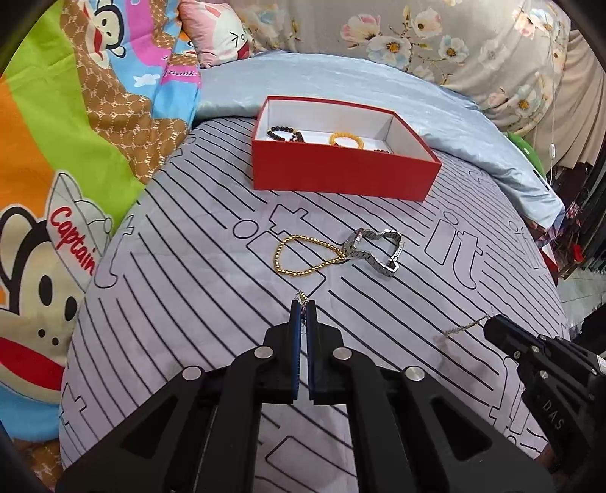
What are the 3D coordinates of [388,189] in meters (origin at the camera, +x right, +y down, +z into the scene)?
(0.107, -0.070, 0.271)

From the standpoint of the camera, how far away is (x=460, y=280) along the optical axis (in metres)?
0.215

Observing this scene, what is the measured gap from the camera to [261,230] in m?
0.228

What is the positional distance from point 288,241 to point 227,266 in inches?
2.45

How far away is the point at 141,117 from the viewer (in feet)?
0.947

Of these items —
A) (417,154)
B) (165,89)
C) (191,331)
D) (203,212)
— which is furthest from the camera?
(165,89)

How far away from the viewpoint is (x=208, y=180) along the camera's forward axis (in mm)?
267

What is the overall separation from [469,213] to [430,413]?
343 millimetres

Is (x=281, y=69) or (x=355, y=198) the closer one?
(x=355, y=198)

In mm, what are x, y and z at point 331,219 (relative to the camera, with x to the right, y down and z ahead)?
(31, -29, 248)

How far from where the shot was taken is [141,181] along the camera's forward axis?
306mm

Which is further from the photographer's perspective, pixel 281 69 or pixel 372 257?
pixel 281 69

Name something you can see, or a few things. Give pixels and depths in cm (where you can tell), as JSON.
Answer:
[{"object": "red box", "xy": [347, 173], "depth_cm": 25.0}, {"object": "silver watch band", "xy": [377, 247]}, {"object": "filigree earring", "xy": [464, 326], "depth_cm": 18.2}, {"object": "striped bedspread", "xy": [189, 288], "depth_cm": 18.1}, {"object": "gold bead bracelet", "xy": [309, 254]}, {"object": "orange bead bracelet", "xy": [347, 139]}]

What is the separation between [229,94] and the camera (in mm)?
396

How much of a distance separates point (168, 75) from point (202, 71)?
0.885 ft

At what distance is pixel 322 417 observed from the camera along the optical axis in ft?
0.433

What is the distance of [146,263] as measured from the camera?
0.615ft

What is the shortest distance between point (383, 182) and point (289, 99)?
0.718 feet
